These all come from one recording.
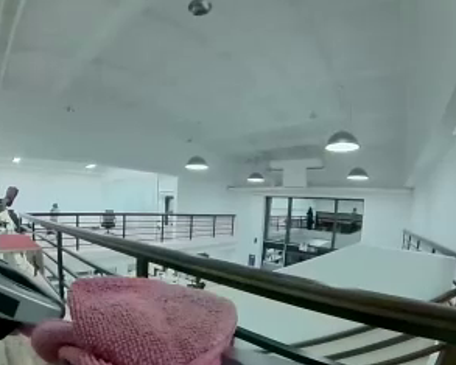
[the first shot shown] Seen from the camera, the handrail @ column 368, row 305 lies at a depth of 0.5 m.
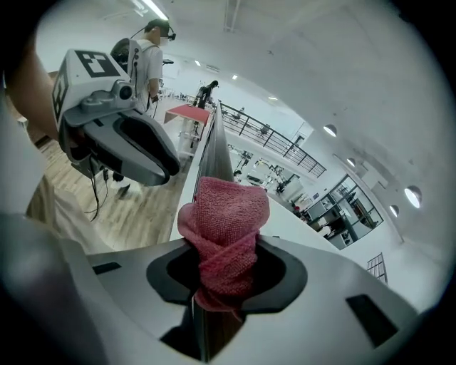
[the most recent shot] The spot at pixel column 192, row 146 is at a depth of 2.5 m.
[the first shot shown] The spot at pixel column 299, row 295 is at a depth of 0.6 m.
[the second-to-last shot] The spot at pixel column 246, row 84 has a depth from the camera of 4.4 m.
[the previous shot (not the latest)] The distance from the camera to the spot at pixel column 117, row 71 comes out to 3.6 m.
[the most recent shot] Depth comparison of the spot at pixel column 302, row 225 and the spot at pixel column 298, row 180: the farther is the spot at pixel column 298, row 180.
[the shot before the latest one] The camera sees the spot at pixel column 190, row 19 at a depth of 2.9 m.
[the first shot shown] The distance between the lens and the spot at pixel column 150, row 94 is 4.4 m.
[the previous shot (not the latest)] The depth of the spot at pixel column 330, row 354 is 1.8 m.
